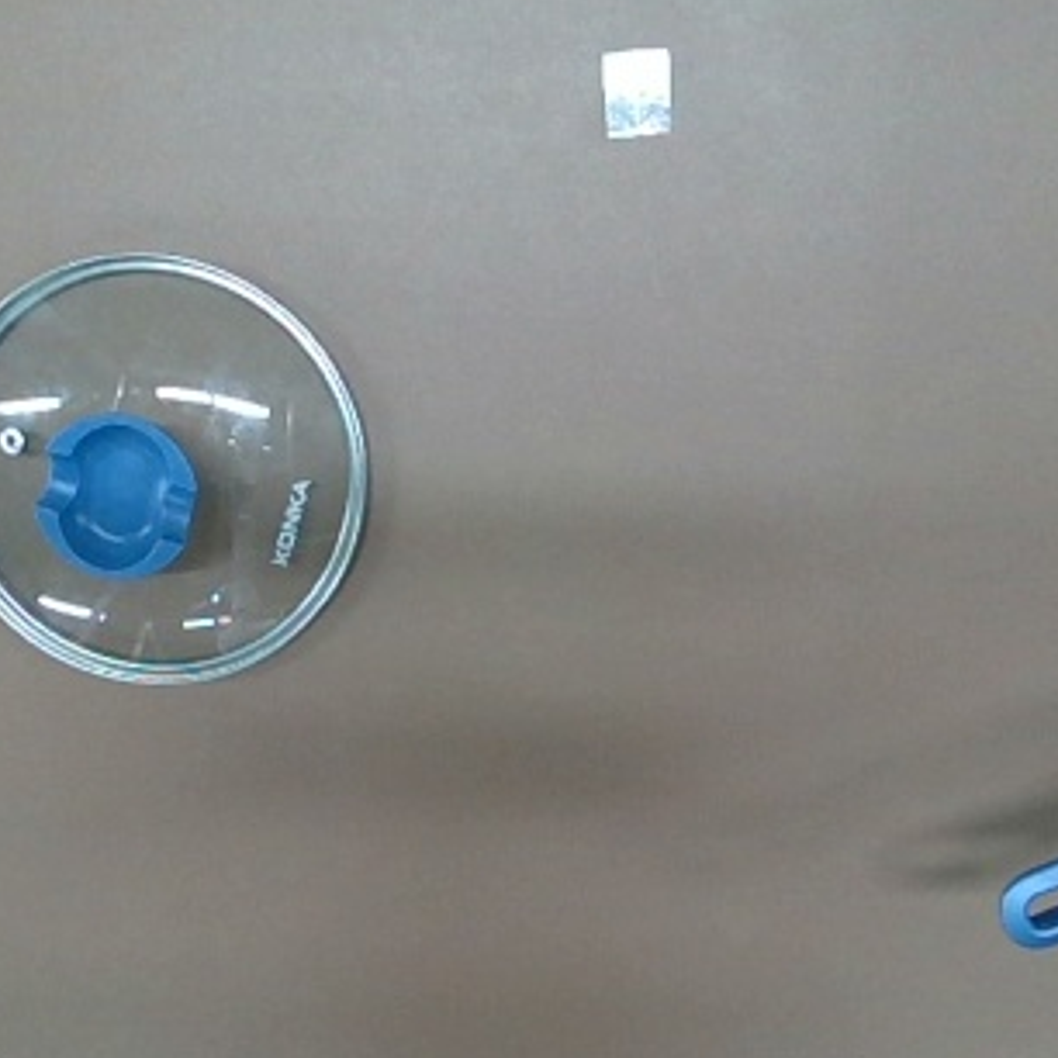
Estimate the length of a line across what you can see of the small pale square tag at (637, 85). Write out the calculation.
True size ≈ 3.1 cm
Endpoints: (637, 50), (637, 136)
Size in pixels = 136 - 50 = 86 px
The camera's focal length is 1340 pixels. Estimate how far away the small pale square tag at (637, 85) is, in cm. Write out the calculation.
Distance = focal length · true size / size in pixels = 1340 · 3.1 / 86 = 48.3 cm
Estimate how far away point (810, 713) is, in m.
0.559
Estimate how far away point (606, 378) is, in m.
0.524
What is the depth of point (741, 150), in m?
0.502
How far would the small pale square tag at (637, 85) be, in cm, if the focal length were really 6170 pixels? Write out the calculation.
Distance = focal length · true size / size in pixels = 6170 · 3.1 / 86 = 222.4 cm
